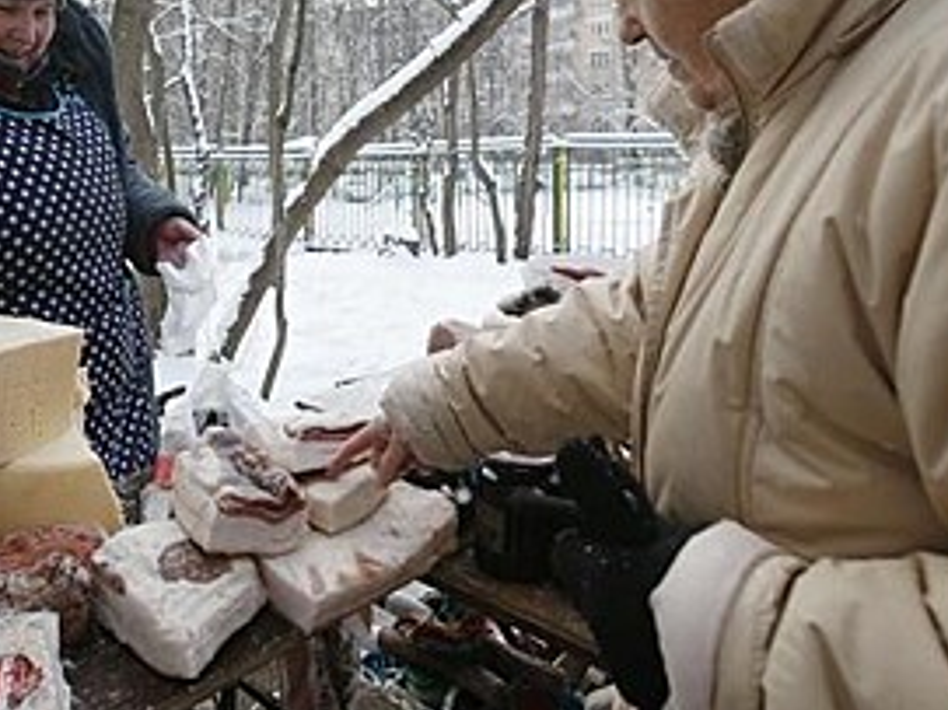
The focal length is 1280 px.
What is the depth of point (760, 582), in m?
0.84
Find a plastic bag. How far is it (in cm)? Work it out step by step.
Position in the image: (187, 299)
Edge pixels: (173, 355), (204, 239)
Size in pixels = √((204 − 173)² + (355 − 239)²) = 120 px
Real size ≈ 18.4 cm
Distance from the camera = focal length × real size ÷ size in pixels = 1280 × 18.4 ÷ 120 = 196.3 cm
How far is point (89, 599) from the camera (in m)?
1.20
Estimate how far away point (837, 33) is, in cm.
92.0
